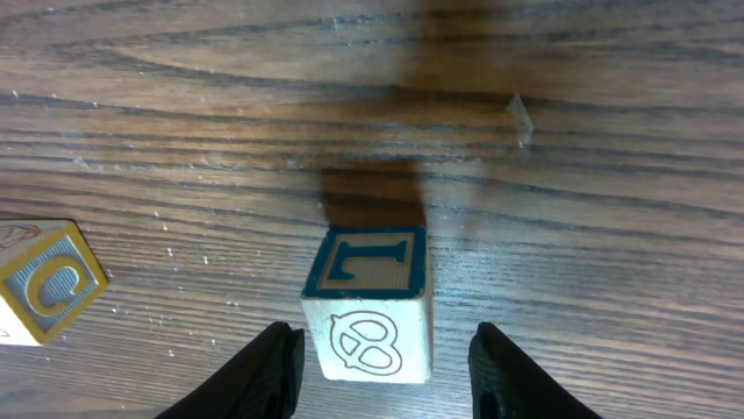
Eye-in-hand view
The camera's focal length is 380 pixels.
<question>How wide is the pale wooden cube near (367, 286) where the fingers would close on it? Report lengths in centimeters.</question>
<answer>Approximately 3.0 centimeters.</answer>
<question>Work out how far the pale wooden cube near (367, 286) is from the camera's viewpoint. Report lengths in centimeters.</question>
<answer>Around 8.8 centimeters.</answer>
